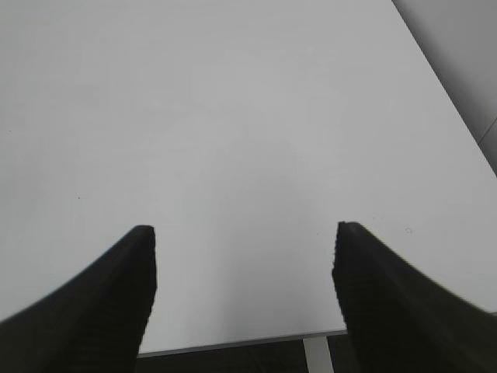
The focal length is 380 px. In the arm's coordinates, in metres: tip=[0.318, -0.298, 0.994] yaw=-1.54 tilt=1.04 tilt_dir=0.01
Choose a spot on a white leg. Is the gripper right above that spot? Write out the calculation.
White leg: pixel (318, 357)
Where the gripper would land: (229, 367)
Gap right in the picture ≈ 0.073 m
Gap up in the picture ≈ 0.007 m
Picture right, in the arm's axes = (cos(yaw), sin(yaw)) = (cos(-1.54), sin(-1.54)) = (0.031, -1.000)
Picture up, in the arm's axes = (-sin(yaw), cos(yaw)) = (1.000, 0.031)
Move = gap right · picture right + gap up · picture up = 0.073 · (0.031, -1.000) + 0.007 · (1.000, 0.031) = (0.009, -0.073) m
Goal = tip + move = (0.318, -0.298) + (0.009, -0.073) = (0.327, -0.371) m
Length of the move = √(0.009² + (-0.073)²) = 0.074 m
Lined up (within 0.02 m)? 0.074 ≥ 0.02, so no
